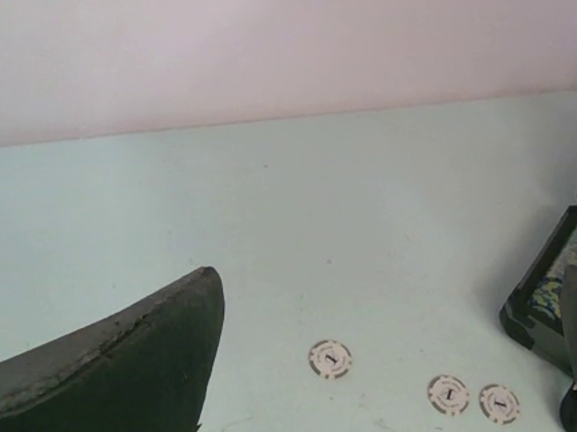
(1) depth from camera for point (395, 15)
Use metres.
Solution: 0.74m
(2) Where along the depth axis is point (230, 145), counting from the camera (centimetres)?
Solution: 75cm
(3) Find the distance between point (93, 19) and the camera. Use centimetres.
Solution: 64cm
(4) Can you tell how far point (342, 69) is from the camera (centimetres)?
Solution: 77cm
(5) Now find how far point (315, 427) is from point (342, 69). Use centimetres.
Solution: 46cm
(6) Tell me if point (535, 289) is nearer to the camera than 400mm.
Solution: nope
